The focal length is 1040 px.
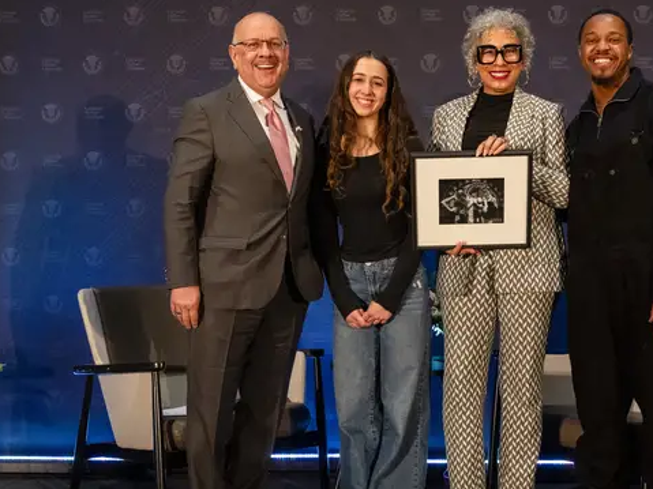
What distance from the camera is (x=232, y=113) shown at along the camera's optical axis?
375 cm

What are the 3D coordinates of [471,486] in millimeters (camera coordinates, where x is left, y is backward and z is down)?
(-523, -3717, 880)

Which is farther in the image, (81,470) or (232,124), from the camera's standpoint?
(81,470)

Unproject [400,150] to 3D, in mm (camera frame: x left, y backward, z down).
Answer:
(-262, -3684, -334)

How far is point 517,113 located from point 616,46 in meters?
0.40

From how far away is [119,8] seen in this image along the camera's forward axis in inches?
211

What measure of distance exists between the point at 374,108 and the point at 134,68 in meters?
2.11

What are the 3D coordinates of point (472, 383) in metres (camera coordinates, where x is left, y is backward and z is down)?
(-0.52, -3.69, 0.50)

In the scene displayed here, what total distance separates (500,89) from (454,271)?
0.67m

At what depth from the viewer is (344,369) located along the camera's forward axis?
3752mm

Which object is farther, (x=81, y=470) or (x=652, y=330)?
(x=81, y=470)

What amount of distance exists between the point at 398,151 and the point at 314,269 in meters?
0.54

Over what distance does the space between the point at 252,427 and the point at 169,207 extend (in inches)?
34.9

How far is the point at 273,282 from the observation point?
12.3 feet

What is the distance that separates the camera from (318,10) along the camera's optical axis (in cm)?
525

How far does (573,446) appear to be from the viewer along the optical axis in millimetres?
4153

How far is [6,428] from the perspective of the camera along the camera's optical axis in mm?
5529

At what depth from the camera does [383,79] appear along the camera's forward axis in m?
3.66

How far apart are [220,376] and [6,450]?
7.41 feet

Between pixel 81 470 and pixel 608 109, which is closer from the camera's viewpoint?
pixel 608 109

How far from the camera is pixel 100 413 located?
547 centimetres
